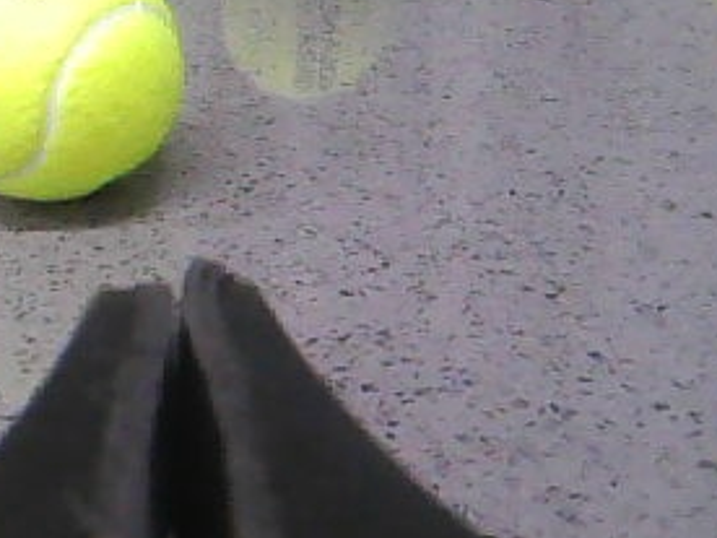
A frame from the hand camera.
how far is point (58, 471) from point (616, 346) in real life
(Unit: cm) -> Approximately 21.3 cm.
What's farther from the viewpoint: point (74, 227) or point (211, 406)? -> Point (74, 227).
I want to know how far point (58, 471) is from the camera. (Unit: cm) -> Approximately 8.4 cm.
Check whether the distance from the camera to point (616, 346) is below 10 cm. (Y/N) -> N.
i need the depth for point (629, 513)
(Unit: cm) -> Approximately 24.1 cm.
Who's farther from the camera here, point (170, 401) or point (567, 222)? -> Point (567, 222).
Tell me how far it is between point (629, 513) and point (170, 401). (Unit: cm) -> Approximately 15.2 cm.
